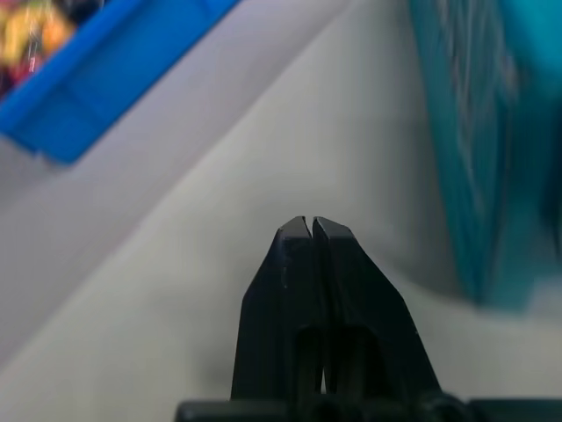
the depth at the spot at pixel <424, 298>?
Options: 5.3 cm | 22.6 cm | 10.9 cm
10.9 cm
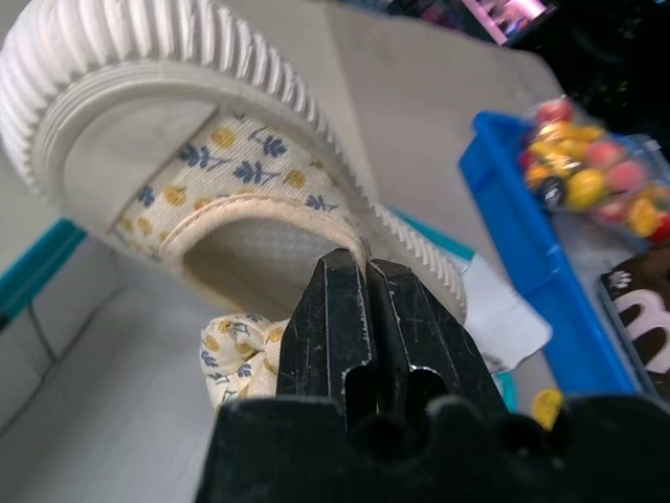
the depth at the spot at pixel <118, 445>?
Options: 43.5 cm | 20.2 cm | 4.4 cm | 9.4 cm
20.2 cm
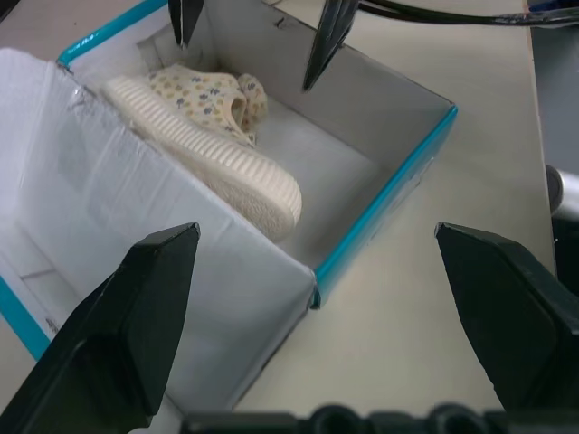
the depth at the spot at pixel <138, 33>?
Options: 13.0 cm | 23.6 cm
23.6 cm
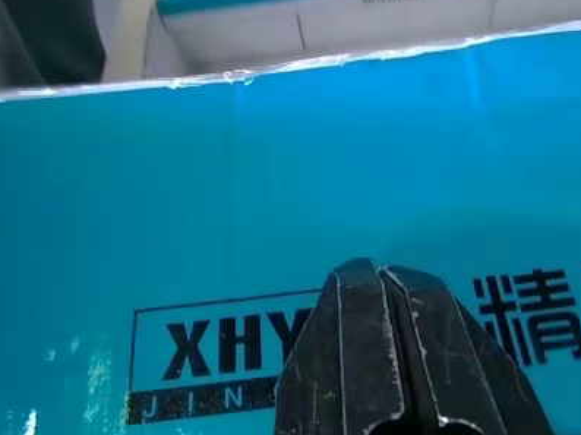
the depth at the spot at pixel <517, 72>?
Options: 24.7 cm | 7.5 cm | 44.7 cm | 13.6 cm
13.6 cm
